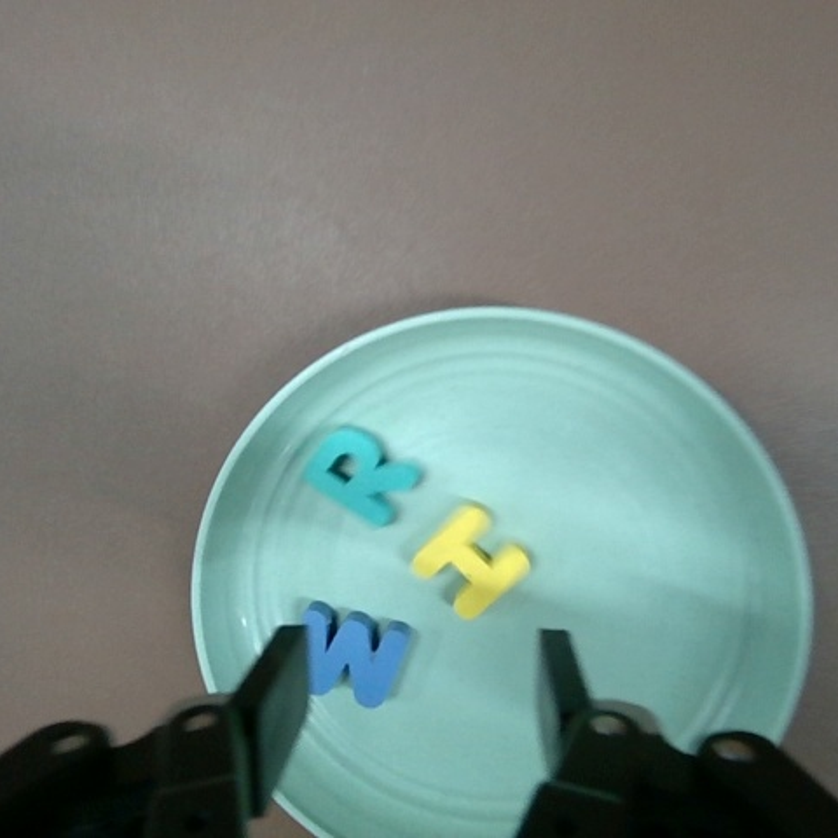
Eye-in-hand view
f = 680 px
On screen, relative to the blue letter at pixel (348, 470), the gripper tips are lower.
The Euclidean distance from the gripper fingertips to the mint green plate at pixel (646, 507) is 105 mm.
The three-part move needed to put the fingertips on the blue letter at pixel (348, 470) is 30 mm left, 40 mm up and 76 mm forward.
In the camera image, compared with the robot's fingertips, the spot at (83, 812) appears lower.
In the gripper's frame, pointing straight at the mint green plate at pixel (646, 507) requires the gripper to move up.
